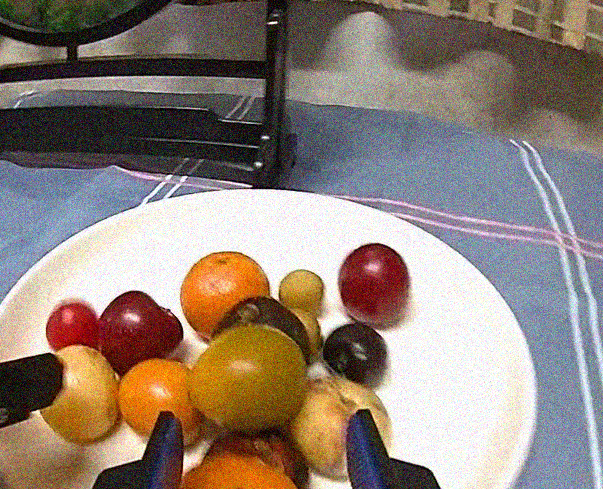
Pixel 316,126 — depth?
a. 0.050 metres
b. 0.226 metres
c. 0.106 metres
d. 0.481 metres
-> d
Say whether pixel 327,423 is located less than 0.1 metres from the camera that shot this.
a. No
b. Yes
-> a
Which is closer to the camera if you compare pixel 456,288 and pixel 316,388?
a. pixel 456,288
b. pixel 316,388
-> b
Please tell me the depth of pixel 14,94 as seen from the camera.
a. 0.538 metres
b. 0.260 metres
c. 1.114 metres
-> c
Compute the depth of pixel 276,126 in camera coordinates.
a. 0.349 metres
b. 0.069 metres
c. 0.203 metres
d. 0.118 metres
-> a
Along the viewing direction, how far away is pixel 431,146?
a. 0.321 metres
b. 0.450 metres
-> b
